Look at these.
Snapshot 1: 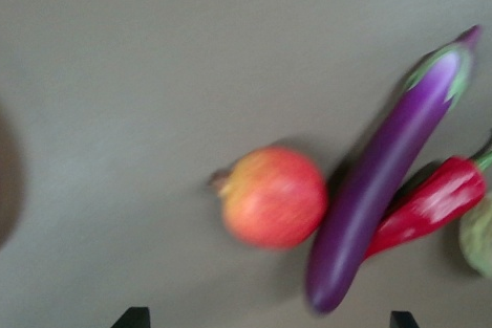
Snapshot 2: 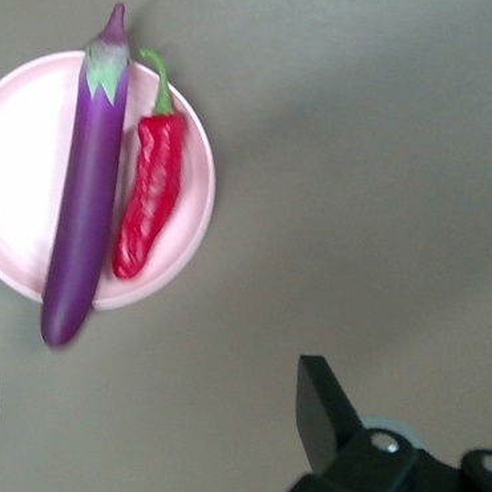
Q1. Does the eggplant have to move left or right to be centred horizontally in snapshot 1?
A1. left

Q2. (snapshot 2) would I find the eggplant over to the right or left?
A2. left

